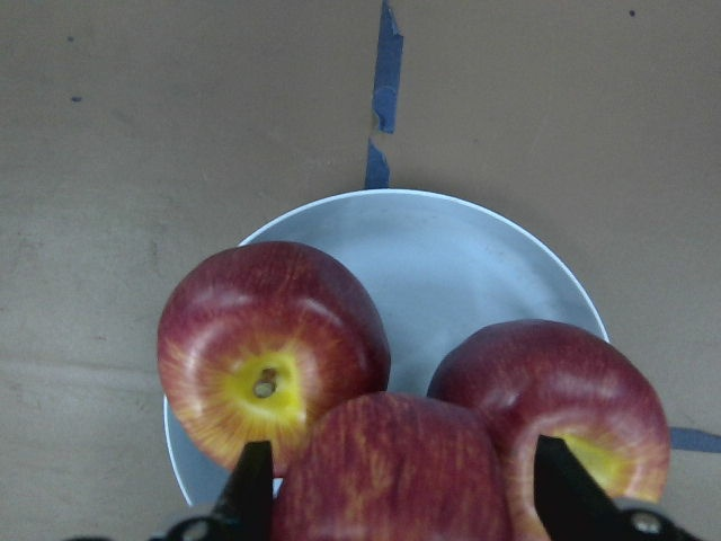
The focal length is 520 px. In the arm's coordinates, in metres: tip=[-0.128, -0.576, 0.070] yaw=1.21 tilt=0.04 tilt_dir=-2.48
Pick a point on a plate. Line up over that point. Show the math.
Plate: pixel (451, 254)
Spot straight below the gripper: (396, 396)
Error right in the image ≈ 0.023 m
Error up in the image ≈ 0.061 m
Image right, in the arm's axes = (cos(yaw), sin(yaw)) = (cos(1.21), sin(1.21)) = (0.353, 0.936)
Image up, in the arm's axes = (-sin(yaw), cos(yaw)) = (-0.936, 0.353)
Move = error right × image right + error up × image up = 0.023 × (0.353, 0.936) + 0.061 × (-0.936, 0.353) = (-0.049, 0.043) m
Goal = tip + move = (-0.128, -0.576) + (-0.049, 0.043) = (-0.177, -0.533) m
Distance to move = √((-0.049)² + 0.043²) = 0.065 m
Lined up before the move (within 0.02 m)? 0.065 ≥ 0.02, so no
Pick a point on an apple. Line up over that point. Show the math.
Apple: pixel (388, 468)
Spot straight below the gripper: (396, 396)
Error right in the image ≈ -0.004 m
Error up in the image ≈ 0.018 m (measured parallel to the ground, though from here the point appears below the landing spot)
Image right, in the arm's axes = (cos(yaw), sin(yaw)) = (cos(1.21), sin(1.21)) = (0.353, 0.936)
Image up, in the arm's axes = (-sin(yaw), cos(yaw)) = (-0.936, 0.353)
Move = error right × image right + error up × image up = -0.004 × (0.353, 0.936) + 0.018 × (-0.936, 0.353) = (-0.018, 0.003) m
Goal = tip + move = (-0.128, -0.576) + (-0.018, 0.003) = (-0.146, -0.573) m
Distance to move = √((-0.018)² + 0.003²) = 0.018 m
Lined up before the move (within 0.02 m)? 0.018 < 0.02, so yes
